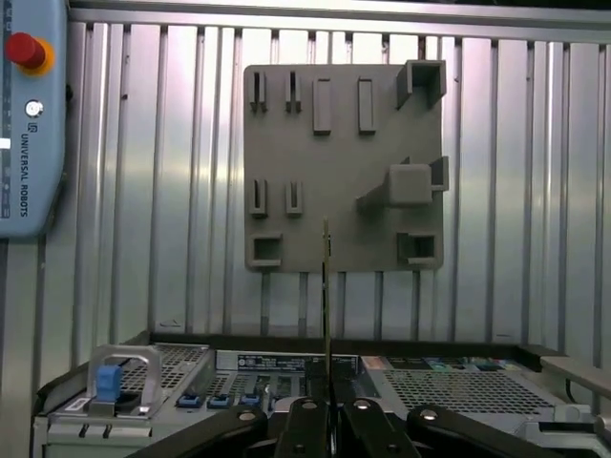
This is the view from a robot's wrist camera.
Prompt: The tray seen at (287, 162) to the teach pendant seen at (29, 114), how far in cm? Roughly is fine.
Response: 25

Prompt: So how far away from us is the tray seen at (287, 162) in this picture in cm? Roughly is fine.
Response: 39

Prompt: Kindly provide the distance between the surface at (539, 192) and the surface at (443, 397). Report lengths in cm. Roughly is fine.
Response: 26

Prompt: i need the depth for the surface at (191, 379)
Report lengths in cm. Roughly is fine.
Response: 30

Prompt: What is the true 3D distance from the surface at (549, 264) to the surface at (191, 379) in cm? Roughly is fine.
Response: 38

Prompt: Tell me how far into the scene the surface at (371, 403) sits, measured from the camera. Report lengths in cm. Roughly is fine.
Response: 12

Prompt: depth of the teach pendant seen at (29, 114)
Report lengths in cm. Roughly is fine.
Response: 36

Prompt: Distance of the surface at (539, 192) from the lens in cm? Roughly is fine.
Response: 40

